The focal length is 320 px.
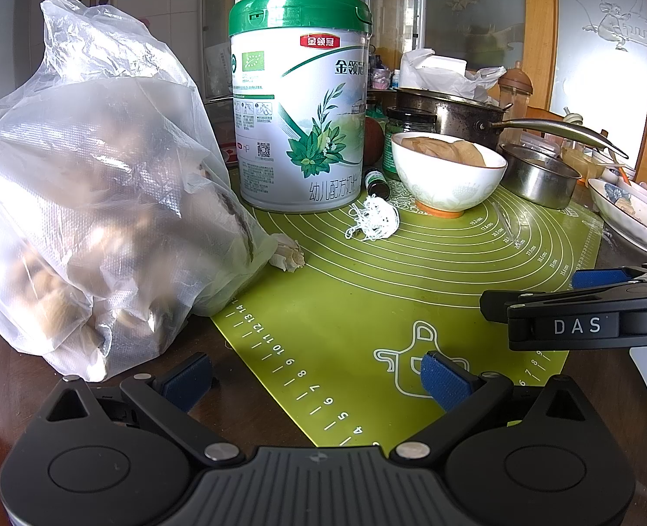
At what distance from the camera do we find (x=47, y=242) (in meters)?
0.101

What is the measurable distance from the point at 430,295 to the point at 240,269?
12.0 cm

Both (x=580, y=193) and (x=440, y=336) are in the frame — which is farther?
(x=580, y=193)

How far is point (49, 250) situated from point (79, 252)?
0.015m

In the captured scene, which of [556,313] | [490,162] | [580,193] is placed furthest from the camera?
[580,193]

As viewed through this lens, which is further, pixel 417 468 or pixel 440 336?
pixel 440 336

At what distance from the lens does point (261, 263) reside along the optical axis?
0.194m

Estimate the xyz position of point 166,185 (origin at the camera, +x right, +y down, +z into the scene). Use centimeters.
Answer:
(-7.1, -3.6, 13.3)

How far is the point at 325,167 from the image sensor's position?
0.896ft

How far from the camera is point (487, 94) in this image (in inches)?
21.91

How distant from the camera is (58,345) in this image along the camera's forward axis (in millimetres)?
111

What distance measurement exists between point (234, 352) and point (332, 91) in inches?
8.13

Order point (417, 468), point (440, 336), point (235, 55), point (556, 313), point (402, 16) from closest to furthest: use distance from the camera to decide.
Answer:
point (417, 468) → point (556, 313) → point (440, 336) → point (235, 55) → point (402, 16)

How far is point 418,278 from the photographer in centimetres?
21.8

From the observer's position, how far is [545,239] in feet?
0.915

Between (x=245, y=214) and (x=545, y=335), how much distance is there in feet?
0.575

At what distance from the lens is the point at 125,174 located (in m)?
0.120

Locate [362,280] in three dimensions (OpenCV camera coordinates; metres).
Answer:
(0.026, 0.011, 0.215)

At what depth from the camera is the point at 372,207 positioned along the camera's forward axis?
25.1 centimetres

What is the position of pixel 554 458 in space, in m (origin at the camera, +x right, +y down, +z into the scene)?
(0.050, 0.041, 0.047)

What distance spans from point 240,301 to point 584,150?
0.772 m

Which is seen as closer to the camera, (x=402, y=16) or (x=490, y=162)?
(x=490, y=162)
